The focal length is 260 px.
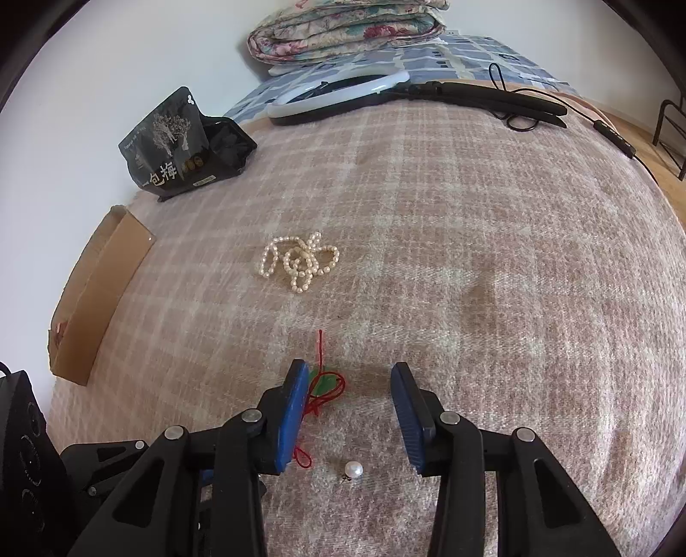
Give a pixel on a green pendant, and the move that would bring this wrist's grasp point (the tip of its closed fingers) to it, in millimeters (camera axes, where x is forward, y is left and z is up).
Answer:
(319,383), offset (7, 15, -10)

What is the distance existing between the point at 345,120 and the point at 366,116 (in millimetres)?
27

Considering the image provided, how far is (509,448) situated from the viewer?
0.062 m

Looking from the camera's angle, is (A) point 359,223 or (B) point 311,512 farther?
(A) point 359,223

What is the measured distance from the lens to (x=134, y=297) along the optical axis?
0.248 m

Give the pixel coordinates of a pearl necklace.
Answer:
(300, 261)

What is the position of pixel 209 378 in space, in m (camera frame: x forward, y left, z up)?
(0.160, 0.094, -0.056)

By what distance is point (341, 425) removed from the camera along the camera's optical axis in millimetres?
123

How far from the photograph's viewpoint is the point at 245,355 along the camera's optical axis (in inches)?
6.31

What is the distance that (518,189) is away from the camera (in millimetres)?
158

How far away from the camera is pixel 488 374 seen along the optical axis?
11.2 cm

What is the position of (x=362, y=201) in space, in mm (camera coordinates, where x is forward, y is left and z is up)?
(195, -14, 75)

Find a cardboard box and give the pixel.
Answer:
(91, 295)

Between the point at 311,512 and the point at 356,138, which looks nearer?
the point at 311,512

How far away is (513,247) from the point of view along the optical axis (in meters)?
0.138

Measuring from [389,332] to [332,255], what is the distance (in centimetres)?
6.8

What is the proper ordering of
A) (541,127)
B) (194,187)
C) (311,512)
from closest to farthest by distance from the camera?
(311,512)
(541,127)
(194,187)

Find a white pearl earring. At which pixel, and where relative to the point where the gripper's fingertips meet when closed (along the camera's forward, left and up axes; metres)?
[354, 468], offset (-0.021, -0.004, -0.046)

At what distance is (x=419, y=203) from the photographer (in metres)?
0.177

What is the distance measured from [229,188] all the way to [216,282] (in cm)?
14.8

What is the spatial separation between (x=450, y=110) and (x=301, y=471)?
1.214 ft
